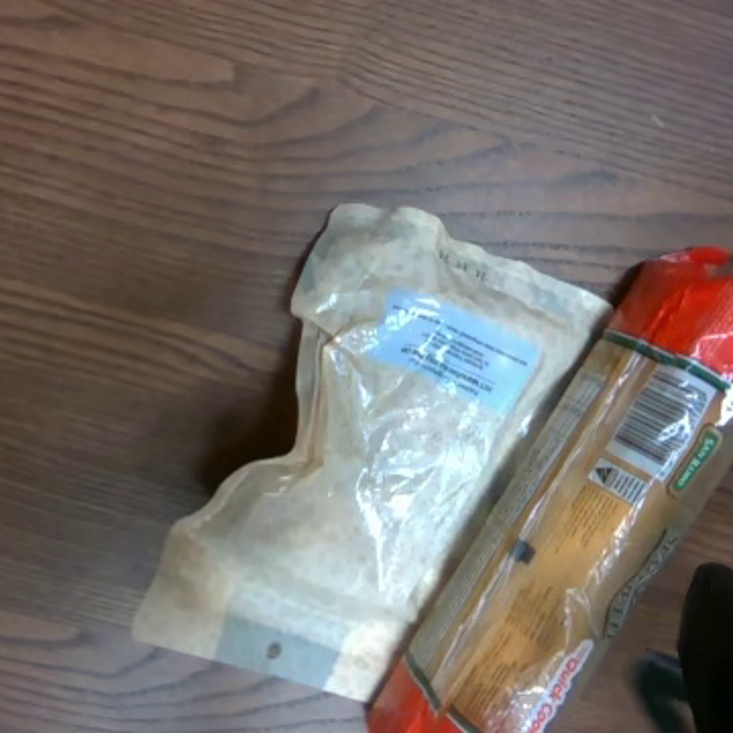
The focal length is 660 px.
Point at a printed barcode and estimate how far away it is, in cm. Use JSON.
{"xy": [660, 424], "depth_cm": 27.0}
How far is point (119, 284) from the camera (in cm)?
31.5
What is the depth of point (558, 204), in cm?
31.5
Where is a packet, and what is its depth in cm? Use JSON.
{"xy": [448, 334], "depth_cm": 28.6}
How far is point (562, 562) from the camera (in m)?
0.274
